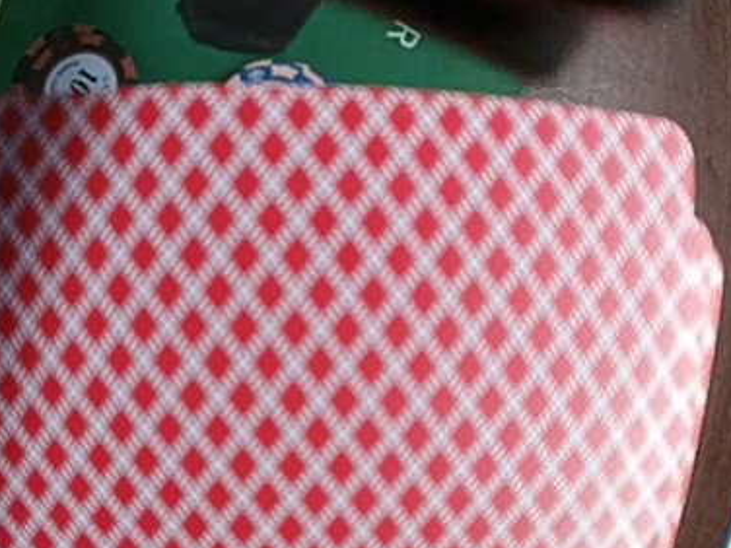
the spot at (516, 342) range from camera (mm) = 50
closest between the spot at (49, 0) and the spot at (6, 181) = spot at (6, 181)
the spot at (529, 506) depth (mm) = 51
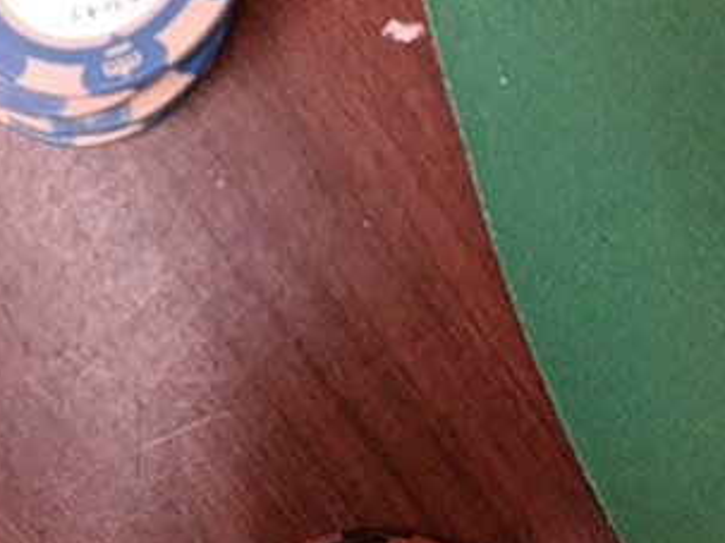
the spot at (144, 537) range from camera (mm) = 115
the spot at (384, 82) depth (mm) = 103
